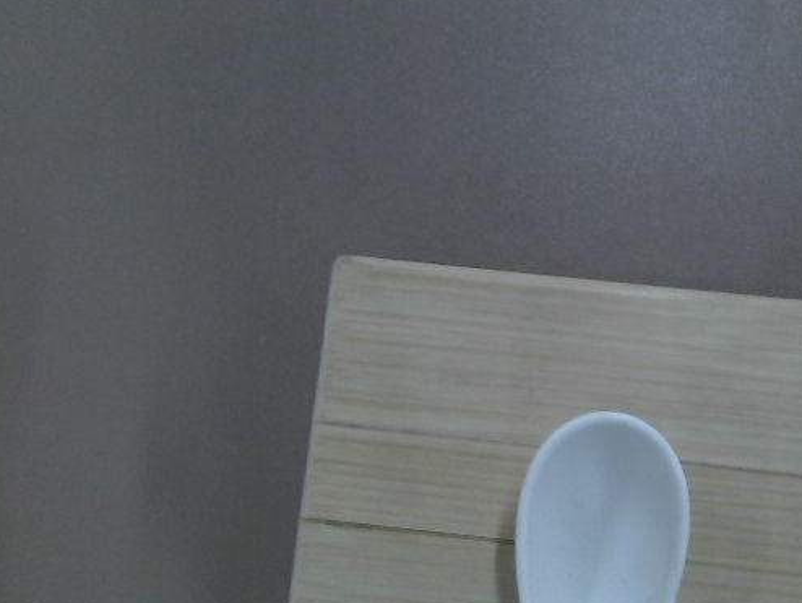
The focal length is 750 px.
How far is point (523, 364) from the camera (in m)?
0.178
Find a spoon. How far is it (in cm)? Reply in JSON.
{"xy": [603, 507], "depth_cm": 16.1}
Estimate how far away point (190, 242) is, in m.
0.197
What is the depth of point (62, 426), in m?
0.193
